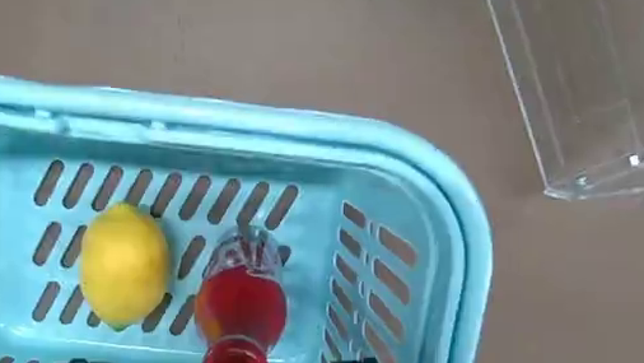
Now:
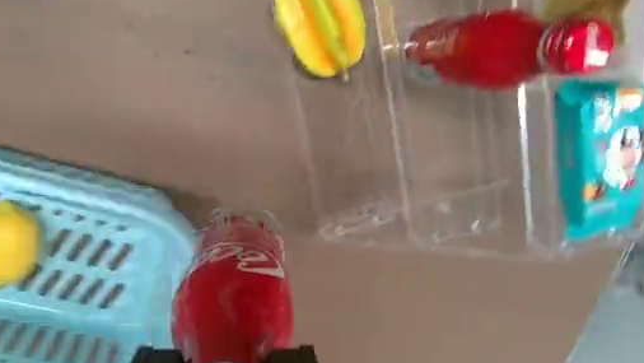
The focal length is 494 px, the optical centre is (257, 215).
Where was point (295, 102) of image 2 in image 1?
[495, 7]
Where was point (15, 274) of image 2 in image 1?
[142, 303]
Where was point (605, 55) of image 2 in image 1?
out of view
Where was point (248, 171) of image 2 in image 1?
[438, 118]
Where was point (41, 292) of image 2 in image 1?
[175, 330]
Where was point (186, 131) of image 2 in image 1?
[346, 76]
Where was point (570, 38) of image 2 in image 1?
out of view
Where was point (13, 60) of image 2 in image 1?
[108, 17]
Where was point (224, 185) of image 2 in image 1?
hidden
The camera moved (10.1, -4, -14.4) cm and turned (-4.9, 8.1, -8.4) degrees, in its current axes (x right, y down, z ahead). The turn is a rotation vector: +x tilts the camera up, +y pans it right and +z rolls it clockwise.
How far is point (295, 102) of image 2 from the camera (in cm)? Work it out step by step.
In image 1: (495, 7)
Lens distortion: small
Corrected for the turn = (495, 7) rotated by (4.9, -8.1, 8.4) degrees = (450, 2)
Parallax in x = 450 − 295 = 155 px
Pixels from centre = 450 − 257 = 193 px
Depth = (focal length × move right − pixels from centre × move ahead) ÷ parallax = (494 × 10.1 − 193 × (-14.4)) ÷ 155 = (4989.4 − (-2779.2)) ÷ 155 = 7768.6 ÷ 155 = 50.1 cm
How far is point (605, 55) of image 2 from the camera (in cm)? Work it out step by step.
In image 1: out of view, so can't triangulate
Depth ≈ 24.3 cm
